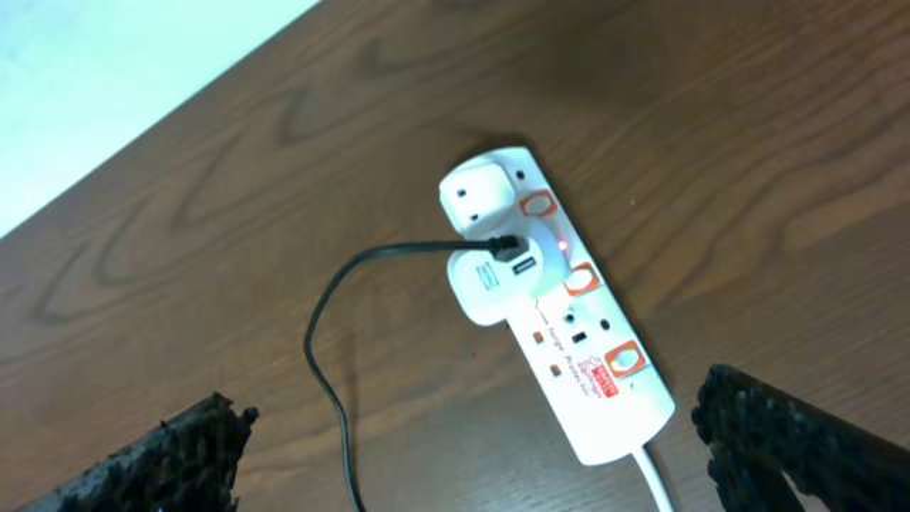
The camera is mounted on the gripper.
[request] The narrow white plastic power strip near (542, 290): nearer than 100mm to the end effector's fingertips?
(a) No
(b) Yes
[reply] a
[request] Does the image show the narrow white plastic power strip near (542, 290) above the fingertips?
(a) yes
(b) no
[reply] a
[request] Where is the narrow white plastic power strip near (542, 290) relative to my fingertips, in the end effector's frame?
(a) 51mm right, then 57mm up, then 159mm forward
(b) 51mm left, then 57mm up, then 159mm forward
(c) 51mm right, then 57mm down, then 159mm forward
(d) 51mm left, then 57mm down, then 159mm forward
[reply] c
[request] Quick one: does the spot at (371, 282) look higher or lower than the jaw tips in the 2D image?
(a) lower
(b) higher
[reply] b
